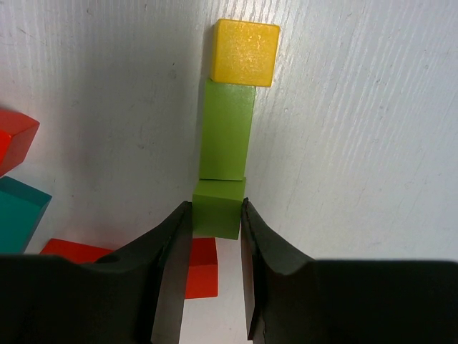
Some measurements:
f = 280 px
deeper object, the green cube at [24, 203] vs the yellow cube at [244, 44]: the green cube
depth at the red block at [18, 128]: 12 centimetres
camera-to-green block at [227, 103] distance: 13 centimetres
